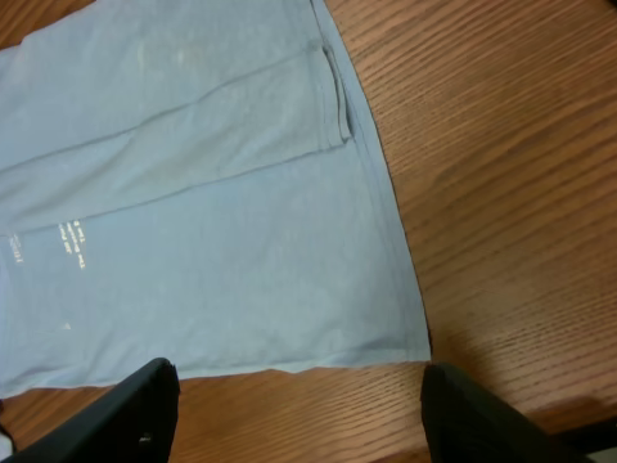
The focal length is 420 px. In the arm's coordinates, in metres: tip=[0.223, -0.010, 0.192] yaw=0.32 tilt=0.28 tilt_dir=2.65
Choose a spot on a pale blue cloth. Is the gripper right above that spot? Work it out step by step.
Pale blue cloth: at (143, 153)
Going straight down, the gripper lands at: (356, 216)
Error right in the image ~ -0.160 m
Error up in the image ~ 0.039 m
Image right, in the arm's axes = (cos(yaw), sin(yaw)) = (cos(0.32), sin(0.32)) = (0.949, 0.315)
Image up, in the arm's axes = (-sin(yaw), cos(yaw)) = (-0.315, 0.949)
Move = error right * image right + error up * image up = -0.160 * (0.949, 0.315) + 0.039 * (-0.315, 0.949) = (-0.164, -0.013) m
New position = tip + move = (0.223, -0.010) + (-0.164, -0.013) = (0.059, -0.023) m
Distance to move = sqrt((-0.164)**2 + (-0.013)**2) = 0.165 m
Lined up (within 0.02 m)? 0.165 >= 0.02, so no
